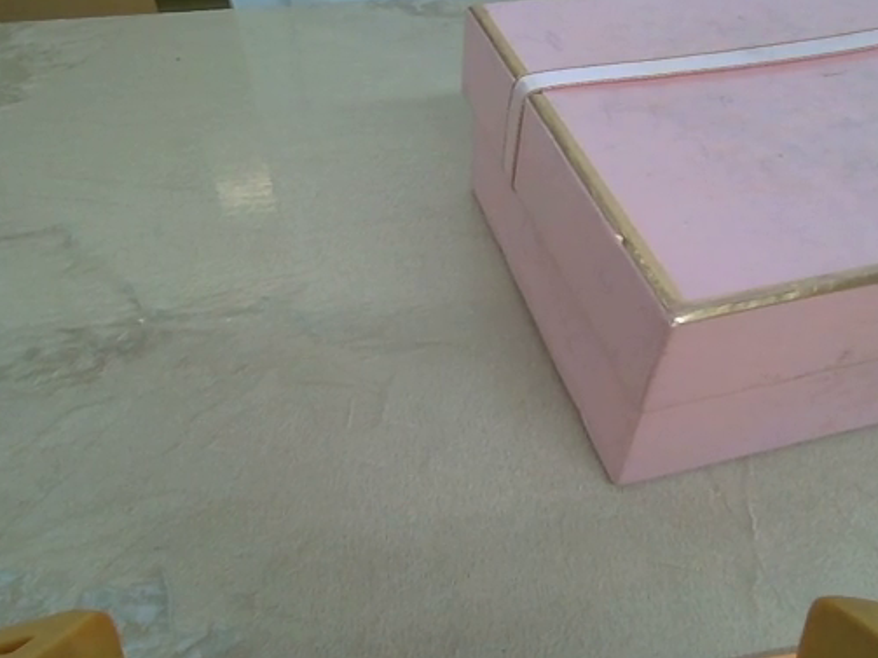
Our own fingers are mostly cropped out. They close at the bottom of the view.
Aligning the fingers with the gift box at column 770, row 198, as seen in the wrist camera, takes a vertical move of 4 centimetres up.
